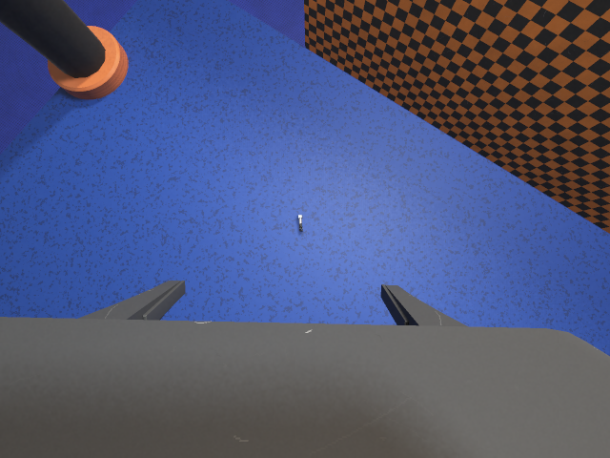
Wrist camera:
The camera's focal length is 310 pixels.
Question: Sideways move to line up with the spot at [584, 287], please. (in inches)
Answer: Something like 12.4 inches to the right.

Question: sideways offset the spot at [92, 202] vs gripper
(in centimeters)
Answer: Approximately 24.2 centimeters to the left.

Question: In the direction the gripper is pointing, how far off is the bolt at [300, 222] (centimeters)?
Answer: It's 21.1 centimeters.

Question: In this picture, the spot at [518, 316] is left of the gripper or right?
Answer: Right, that's it.

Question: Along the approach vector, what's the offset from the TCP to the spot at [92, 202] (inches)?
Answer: About 9.0 inches, forward only.

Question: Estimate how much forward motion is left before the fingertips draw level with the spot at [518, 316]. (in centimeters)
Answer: 17.7 centimeters forward.

